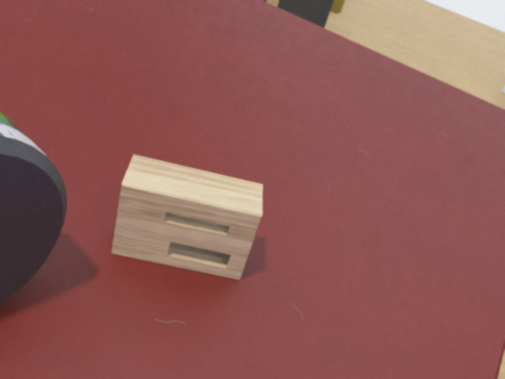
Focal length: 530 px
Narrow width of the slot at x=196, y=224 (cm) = 0.6 cm
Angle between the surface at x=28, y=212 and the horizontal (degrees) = 90°
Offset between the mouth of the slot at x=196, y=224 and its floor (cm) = 0.5 cm
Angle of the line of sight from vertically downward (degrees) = 56°
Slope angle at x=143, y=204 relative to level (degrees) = 90°
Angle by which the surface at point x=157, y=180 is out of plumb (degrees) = 90°
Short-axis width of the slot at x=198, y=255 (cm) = 0.9 cm
